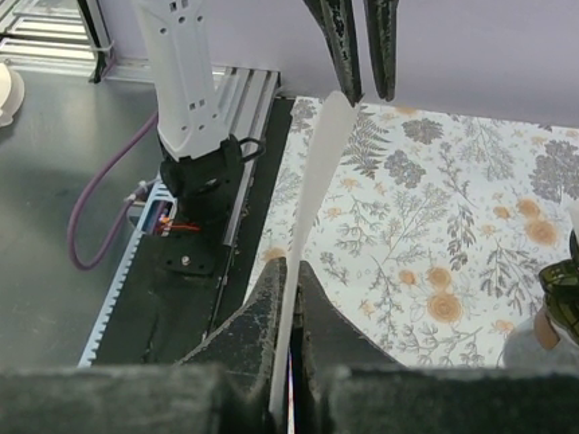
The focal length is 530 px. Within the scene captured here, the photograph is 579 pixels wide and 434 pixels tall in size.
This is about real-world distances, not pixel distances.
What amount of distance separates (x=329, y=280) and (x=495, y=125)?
384mm

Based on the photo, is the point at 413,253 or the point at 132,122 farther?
the point at 132,122

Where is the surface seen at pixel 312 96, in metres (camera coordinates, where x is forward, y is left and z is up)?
(0.914, -0.040, 0.211)

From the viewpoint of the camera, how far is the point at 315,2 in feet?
0.560

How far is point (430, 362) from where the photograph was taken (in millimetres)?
573

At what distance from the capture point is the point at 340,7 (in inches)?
5.71

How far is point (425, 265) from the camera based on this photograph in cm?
64.9

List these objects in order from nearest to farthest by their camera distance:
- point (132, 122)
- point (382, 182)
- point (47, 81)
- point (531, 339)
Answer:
1. point (531, 339)
2. point (382, 182)
3. point (132, 122)
4. point (47, 81)

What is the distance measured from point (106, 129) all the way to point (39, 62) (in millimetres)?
231

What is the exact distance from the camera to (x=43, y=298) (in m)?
0.621

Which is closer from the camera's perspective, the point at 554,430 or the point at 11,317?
the point at 554,430

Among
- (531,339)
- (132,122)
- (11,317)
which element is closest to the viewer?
(531,339)

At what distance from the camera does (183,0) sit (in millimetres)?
432

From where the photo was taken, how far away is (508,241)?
0.669m

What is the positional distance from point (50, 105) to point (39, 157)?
0.119 meters

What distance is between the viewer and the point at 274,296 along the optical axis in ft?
0.378

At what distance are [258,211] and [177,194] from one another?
0.451 feet

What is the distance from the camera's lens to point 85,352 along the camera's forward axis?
57.8 cm

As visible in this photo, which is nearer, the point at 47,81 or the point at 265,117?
the point at 265,117

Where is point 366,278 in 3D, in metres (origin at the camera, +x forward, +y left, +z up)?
(0.637, -0.093, -0.074)

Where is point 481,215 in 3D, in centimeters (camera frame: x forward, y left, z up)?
(69.6, -25.6, 0.2)

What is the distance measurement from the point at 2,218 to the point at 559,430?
0.774 metres

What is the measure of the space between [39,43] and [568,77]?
901mm
